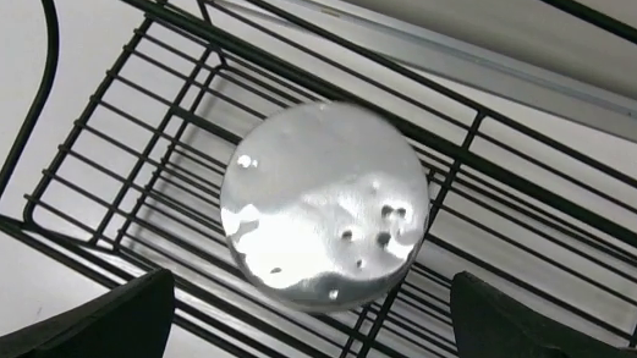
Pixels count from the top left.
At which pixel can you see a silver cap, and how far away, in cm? (x=324, y=205), 12.8 centimeters
